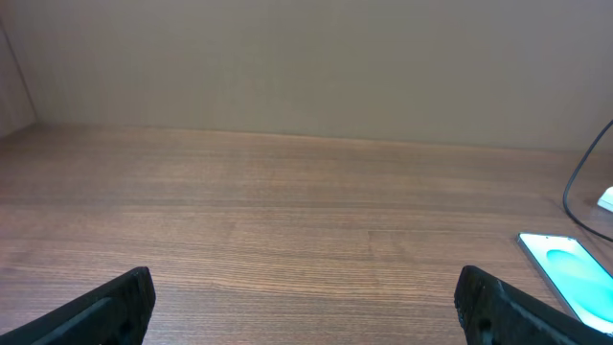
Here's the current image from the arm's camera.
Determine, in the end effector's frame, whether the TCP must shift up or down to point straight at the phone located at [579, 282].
down

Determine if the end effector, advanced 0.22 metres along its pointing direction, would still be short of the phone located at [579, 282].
no

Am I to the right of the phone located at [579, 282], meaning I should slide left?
no

